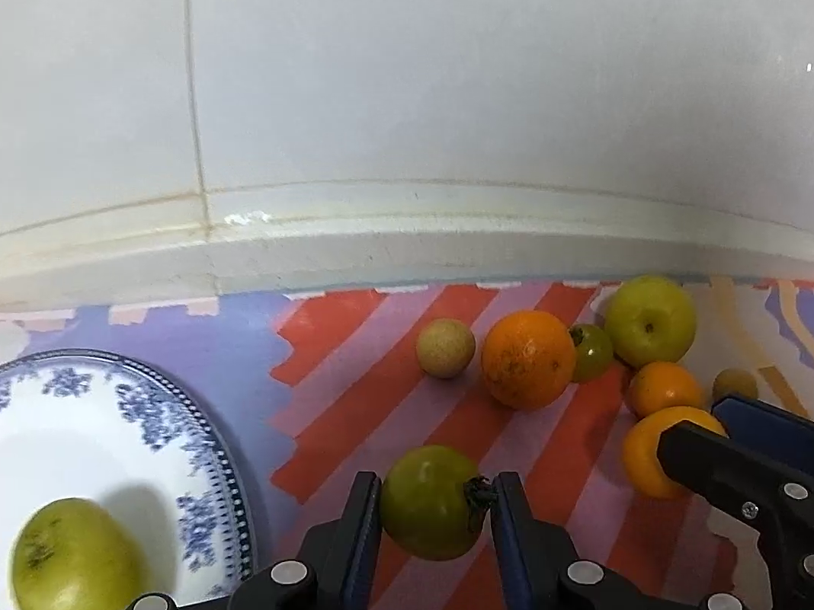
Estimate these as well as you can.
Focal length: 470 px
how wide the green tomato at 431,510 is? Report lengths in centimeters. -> 2.6
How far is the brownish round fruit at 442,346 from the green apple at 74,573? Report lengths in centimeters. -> 16.2
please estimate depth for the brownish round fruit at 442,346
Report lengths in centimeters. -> 19.9
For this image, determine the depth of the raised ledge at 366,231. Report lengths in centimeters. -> 21.4
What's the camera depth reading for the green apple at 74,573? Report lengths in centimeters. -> 8.8
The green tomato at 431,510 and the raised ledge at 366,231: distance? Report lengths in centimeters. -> 15.2
